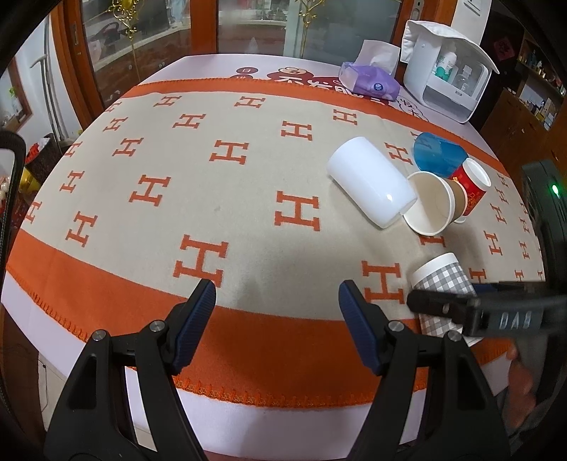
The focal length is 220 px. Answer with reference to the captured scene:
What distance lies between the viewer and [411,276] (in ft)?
0.573

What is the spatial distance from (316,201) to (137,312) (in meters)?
0.213

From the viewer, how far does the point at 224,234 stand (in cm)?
20.3

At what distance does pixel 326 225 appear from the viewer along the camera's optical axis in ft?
0.719

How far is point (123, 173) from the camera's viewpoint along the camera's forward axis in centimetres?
23.5

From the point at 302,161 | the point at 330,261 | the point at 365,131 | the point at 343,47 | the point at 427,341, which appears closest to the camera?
the point at 427,341

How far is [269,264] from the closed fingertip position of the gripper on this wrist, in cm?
6.2

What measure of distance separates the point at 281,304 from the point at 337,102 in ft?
1.290

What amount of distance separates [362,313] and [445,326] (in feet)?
0.362

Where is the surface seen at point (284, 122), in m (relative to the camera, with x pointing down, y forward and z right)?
(-0.158, 0.316, 0.009)

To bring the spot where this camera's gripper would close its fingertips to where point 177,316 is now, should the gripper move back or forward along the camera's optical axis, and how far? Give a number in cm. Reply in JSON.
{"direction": "back", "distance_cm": 5.1}

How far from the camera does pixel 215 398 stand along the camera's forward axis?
0.123m

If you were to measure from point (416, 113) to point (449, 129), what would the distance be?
0.389ft

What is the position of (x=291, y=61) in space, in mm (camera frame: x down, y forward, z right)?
(-493, 534, 40)

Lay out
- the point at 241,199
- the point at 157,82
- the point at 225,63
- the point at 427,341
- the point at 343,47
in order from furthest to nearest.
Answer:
the point at 343,47 > the point at 225,63 > the point at 157,82 > the point at 241,199 > the point at 427,341

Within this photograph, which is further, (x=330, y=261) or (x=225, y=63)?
(x=225, y=63)

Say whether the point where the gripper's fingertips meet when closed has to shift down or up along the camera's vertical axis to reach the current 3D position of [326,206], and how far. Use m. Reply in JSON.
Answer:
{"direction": "up", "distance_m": 0.053}

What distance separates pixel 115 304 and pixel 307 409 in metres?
0.191

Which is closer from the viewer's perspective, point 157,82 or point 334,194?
point 334,194

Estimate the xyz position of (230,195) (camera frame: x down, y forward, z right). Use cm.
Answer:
(-2.9, 22.8, -5.2)

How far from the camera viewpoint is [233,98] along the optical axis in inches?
13.96

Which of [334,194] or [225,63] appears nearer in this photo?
[334,194]

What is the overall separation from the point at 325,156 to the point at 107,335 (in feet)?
0.953

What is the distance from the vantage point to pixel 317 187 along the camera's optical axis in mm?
246

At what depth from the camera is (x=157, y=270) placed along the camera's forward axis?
176 mm

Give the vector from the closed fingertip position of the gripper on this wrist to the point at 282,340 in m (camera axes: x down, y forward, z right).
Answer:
(0.059, 0.026, 0.004)

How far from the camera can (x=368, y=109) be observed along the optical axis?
38.8 centimetres
